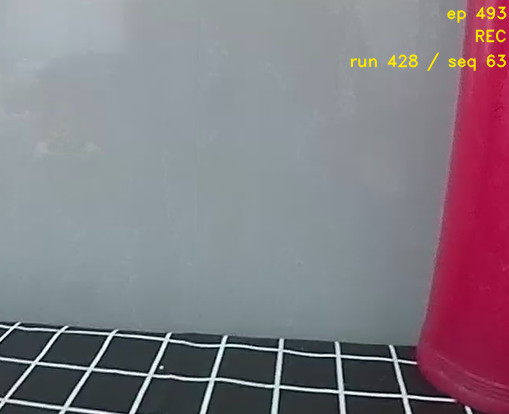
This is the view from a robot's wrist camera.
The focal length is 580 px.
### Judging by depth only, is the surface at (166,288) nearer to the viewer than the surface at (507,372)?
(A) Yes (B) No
B

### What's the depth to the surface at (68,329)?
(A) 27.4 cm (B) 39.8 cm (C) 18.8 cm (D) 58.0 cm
B

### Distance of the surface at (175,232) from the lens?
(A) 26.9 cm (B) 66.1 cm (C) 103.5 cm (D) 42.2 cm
D

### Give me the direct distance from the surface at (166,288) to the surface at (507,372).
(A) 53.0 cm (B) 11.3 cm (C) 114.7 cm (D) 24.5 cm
D

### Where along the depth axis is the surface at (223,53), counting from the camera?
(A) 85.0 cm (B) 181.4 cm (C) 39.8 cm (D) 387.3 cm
C

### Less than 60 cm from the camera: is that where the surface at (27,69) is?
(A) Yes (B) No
A

